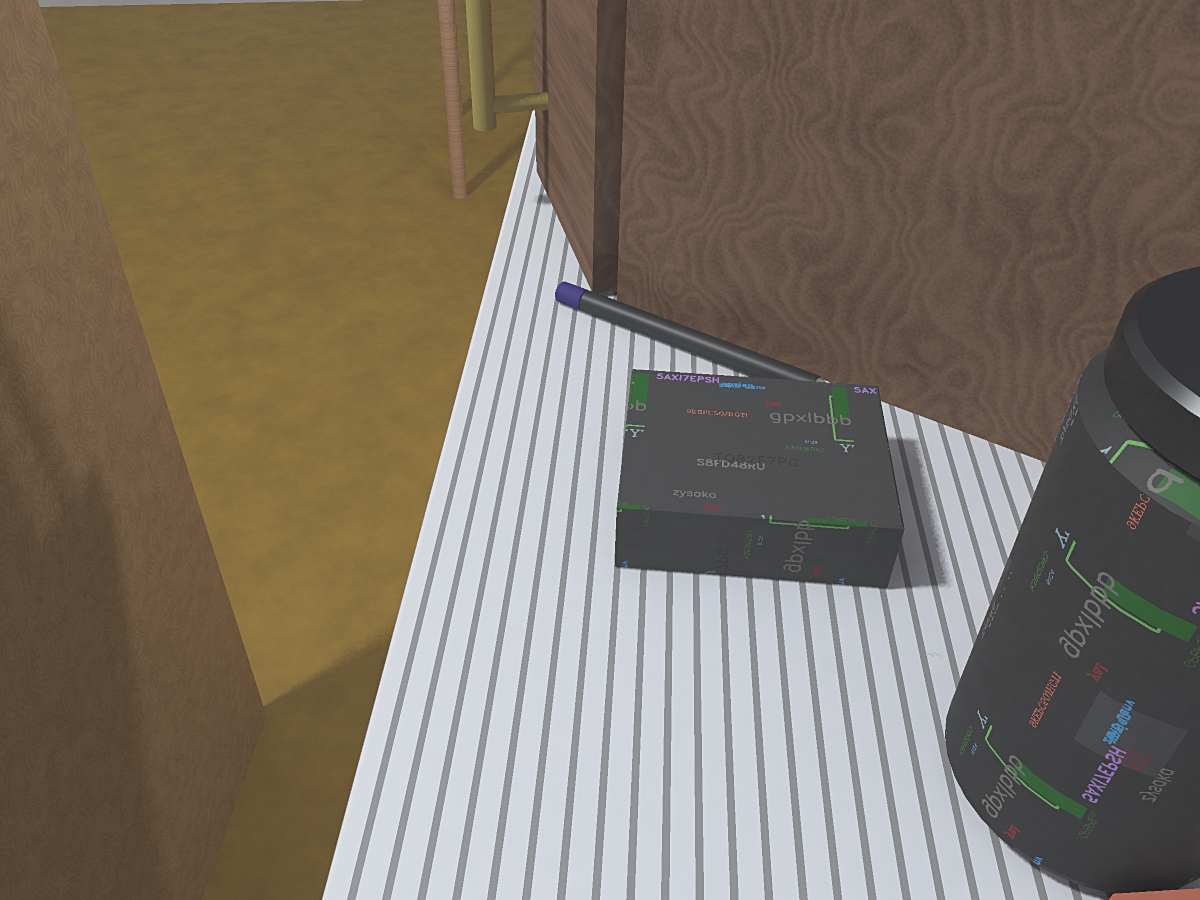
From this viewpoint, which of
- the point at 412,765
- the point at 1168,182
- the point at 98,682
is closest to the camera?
the point at 412,765

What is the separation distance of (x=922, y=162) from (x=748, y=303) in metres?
0.09

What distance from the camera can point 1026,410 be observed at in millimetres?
379

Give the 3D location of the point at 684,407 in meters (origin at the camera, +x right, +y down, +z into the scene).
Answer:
(0.029, -0.015, 0.362)

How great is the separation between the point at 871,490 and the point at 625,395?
0.12 metres

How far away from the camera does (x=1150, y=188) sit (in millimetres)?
315

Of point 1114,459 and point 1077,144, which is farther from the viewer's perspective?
point 1077,144

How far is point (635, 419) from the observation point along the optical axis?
356 millimetres

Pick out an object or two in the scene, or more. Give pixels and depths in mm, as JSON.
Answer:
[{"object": "box", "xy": [757, 479], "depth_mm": 335}]

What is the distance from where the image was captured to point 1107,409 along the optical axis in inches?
8.18

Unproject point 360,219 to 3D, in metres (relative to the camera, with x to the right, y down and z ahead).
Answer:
(-0.458, -0.441, 2.010)

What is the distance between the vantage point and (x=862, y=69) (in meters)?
0.34

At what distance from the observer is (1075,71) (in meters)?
0.31

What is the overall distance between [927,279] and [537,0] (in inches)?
9.18

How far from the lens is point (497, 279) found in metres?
0.47

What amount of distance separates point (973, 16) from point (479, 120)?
0.24m

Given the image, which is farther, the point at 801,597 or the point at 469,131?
the point at 469,131

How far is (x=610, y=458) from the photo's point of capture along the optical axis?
1.259ft
